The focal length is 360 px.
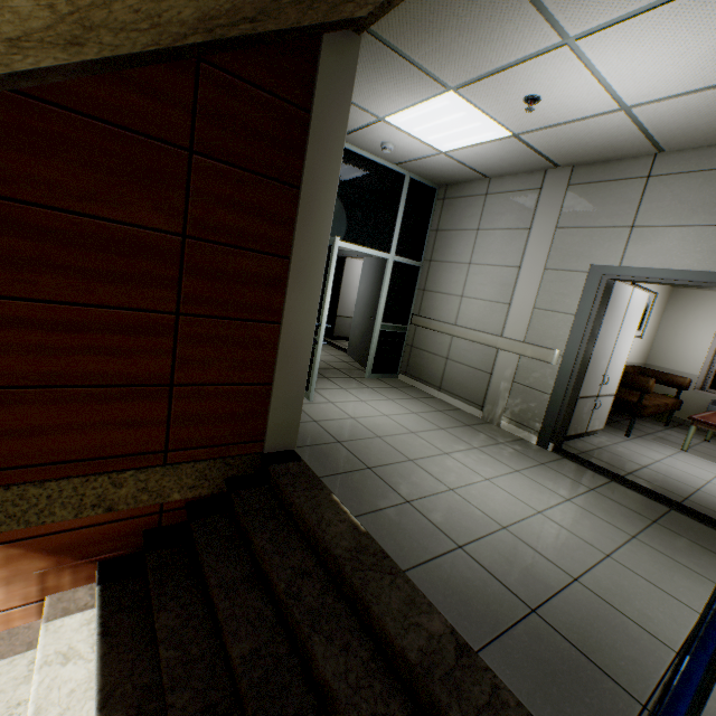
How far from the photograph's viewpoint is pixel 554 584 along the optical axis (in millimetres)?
2131

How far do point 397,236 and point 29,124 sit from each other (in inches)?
178

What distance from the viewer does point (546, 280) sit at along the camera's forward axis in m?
4.40

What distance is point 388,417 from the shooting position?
14.4 feet

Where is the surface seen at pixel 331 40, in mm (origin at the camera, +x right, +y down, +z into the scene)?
(-179, -2161, 2439)

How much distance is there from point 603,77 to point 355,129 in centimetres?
259

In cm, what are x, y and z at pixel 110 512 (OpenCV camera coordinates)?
(-172, 107, 248)

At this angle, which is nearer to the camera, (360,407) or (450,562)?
(450,562)

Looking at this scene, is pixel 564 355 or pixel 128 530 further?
pixel 564 355

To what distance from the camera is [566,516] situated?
115 inches

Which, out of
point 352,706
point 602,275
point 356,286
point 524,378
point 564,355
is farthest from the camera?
point 356,286

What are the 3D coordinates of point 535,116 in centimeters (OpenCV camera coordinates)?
(163, -222, 330)

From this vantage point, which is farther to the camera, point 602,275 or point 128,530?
point 602,275

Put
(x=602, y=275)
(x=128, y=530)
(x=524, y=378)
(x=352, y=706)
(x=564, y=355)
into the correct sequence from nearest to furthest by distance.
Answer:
(x=352, y=706) < (x=128, y=530) < (x=602, y=275) < (x=564, y=355) < (x=524, y=378)

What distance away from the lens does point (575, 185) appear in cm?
416

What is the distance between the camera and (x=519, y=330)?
15.2 ft

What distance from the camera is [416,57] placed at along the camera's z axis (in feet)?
9.13

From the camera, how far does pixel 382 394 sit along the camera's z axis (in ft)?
17.4

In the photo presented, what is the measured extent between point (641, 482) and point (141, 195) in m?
5.22

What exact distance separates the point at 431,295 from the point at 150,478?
4699mm

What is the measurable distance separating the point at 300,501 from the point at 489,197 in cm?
476

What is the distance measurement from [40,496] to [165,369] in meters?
1.03

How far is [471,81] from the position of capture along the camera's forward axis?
9.74 ft
